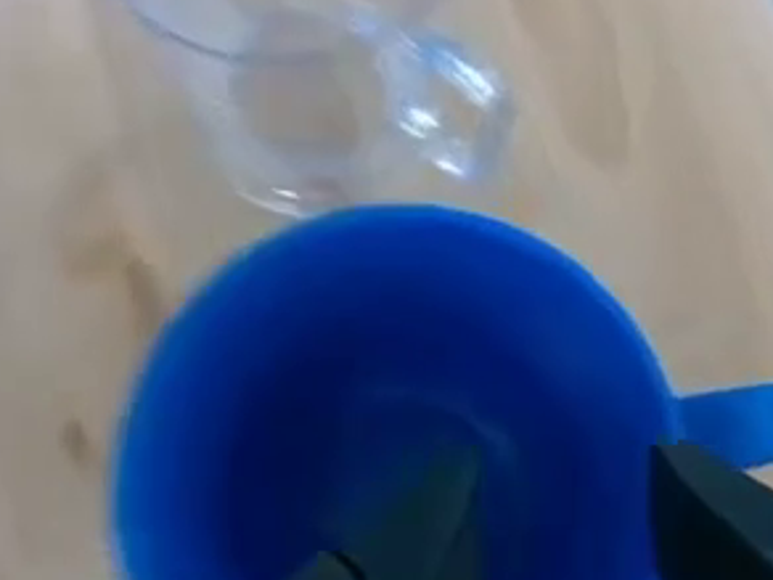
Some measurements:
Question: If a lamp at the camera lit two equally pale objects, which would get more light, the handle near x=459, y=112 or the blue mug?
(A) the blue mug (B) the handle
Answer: A

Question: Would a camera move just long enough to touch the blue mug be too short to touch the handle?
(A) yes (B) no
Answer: A

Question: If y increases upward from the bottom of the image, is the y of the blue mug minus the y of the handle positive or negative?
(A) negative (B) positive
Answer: A

